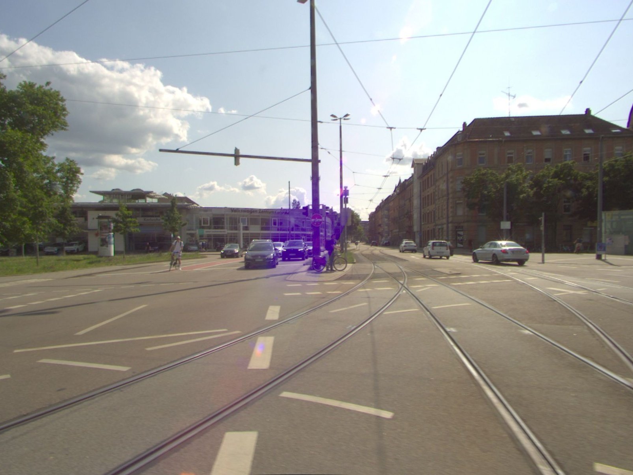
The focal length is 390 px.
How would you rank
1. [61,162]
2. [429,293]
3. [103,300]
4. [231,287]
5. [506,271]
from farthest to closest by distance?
[61,162], [506,271], [231,287], [429,293], [103,300]

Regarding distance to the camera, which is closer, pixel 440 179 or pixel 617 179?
pixel 617 179

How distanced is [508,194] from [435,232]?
75.1ft

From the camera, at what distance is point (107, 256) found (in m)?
31.6

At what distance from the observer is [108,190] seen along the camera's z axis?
66.5 m

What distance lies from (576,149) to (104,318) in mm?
66378

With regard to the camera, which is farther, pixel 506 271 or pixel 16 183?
pixel 16 183

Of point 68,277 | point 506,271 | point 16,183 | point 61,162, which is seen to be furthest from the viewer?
point 61,162

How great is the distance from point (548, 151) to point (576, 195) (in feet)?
30.4

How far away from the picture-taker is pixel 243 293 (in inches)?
429

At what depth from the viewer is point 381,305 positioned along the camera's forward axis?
9.16 m

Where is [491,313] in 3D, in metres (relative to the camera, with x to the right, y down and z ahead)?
(3.65, 1.53, 8.28)

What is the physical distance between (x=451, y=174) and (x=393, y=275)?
4785cm

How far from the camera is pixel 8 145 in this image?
31736 mm

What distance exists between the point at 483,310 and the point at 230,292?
6601mm

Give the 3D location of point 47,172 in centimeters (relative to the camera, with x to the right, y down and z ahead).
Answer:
(-2609, -605, 3650)

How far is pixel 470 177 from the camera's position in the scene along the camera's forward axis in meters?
50.7

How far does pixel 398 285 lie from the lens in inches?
530

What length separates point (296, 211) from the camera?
7729 centimetres

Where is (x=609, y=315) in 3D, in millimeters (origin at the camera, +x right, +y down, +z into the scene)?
(5818, 1503, 8028)

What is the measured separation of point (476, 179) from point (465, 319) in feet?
152

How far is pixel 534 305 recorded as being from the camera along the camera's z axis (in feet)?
30.8

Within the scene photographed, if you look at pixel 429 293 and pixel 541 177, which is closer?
pixel 429 293
